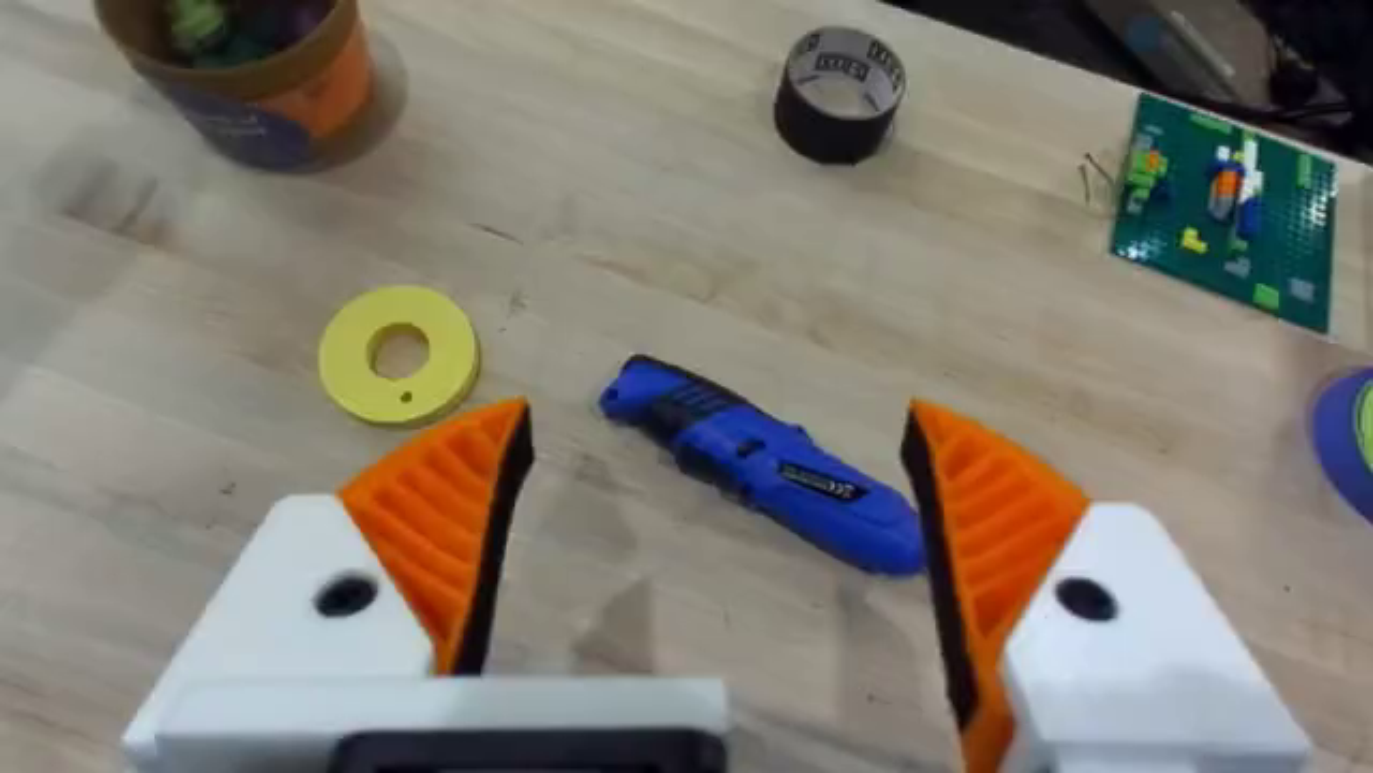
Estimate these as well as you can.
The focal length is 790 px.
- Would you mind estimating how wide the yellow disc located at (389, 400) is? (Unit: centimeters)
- Approximately 8.9 centimeters.
